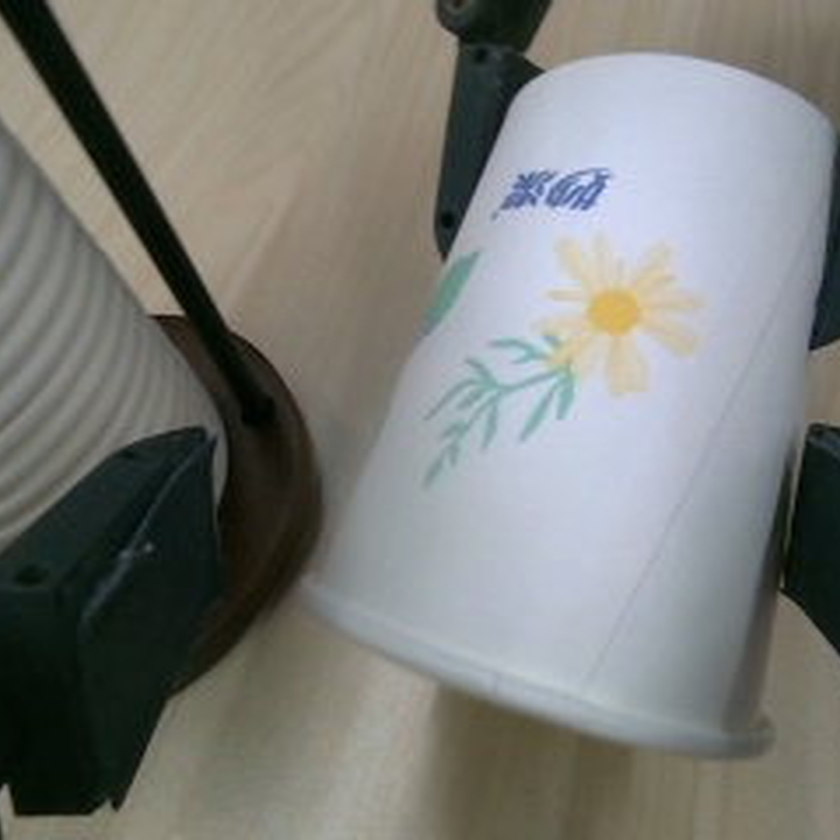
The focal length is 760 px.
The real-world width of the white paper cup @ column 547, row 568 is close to 1.9 inches.
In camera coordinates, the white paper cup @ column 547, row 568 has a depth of 3.1 inches.
